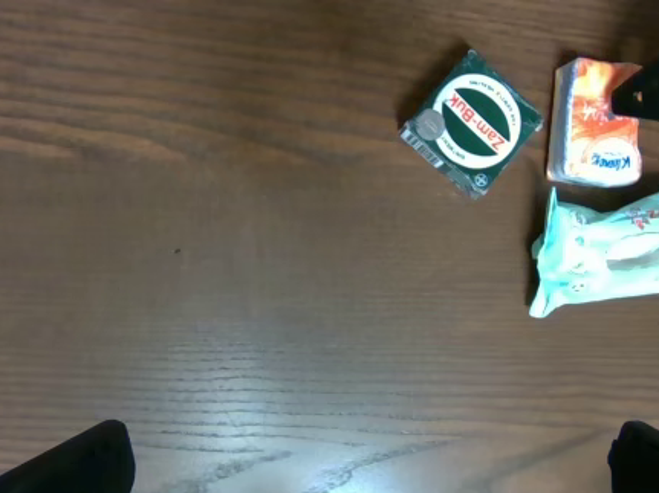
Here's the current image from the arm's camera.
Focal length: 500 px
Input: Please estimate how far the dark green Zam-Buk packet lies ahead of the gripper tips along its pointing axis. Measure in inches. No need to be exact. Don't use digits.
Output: nine inches
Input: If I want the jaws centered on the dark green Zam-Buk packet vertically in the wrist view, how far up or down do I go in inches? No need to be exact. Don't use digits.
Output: up one inch
